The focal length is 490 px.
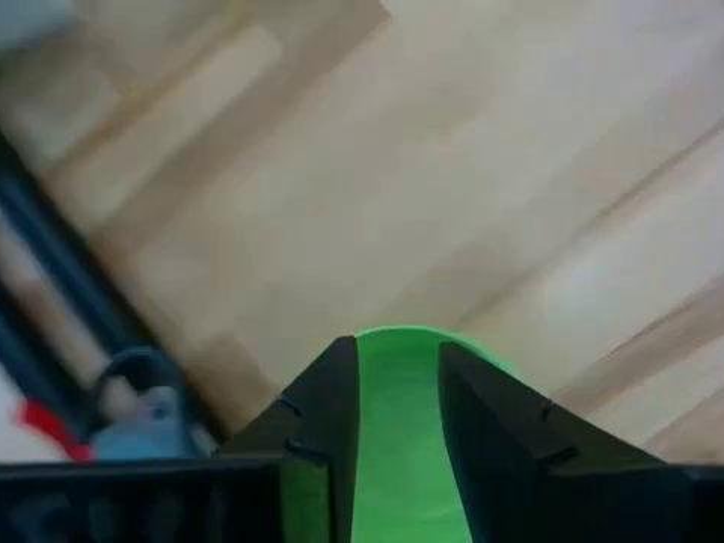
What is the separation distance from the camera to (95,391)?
0.246 m

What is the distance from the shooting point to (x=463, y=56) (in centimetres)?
23.2

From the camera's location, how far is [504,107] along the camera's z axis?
0.231 metres

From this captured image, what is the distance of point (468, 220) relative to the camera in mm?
237

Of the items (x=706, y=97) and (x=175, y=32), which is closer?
(x=706, y=97)

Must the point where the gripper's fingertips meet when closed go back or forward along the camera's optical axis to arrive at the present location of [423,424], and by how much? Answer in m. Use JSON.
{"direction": "forward", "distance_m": 0.124}

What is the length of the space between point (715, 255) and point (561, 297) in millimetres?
70

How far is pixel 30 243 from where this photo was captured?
0.827 ft

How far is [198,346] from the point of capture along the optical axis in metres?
0.261

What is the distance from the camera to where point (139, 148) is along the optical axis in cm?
25.8

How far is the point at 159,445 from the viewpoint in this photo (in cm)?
22.5

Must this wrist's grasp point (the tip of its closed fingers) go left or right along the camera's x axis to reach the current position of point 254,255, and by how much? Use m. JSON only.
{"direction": "left", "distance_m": 0.065}

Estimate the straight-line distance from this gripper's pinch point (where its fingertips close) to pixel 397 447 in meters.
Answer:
0.141

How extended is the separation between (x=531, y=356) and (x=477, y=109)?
122mm

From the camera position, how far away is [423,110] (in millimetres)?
236

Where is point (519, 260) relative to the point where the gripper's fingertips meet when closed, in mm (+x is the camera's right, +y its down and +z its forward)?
(66, -25, 125)

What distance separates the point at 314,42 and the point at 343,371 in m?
0.203

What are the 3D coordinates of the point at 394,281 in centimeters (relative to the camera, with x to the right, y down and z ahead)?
(1.6, 0.5, 24.4)

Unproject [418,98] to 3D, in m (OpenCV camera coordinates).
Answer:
(0.027, -0.083, 0.236)

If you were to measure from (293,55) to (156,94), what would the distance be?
7.6 cm

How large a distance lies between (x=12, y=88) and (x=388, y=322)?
24.3 centimetres

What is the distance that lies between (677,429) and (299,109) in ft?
0.784

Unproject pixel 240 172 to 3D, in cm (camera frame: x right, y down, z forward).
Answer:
(-6.3, -5.1, 25.1)

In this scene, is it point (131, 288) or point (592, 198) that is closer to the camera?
point (592, 198)

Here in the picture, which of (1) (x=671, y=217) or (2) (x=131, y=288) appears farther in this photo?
(2) (x=131, y=288)
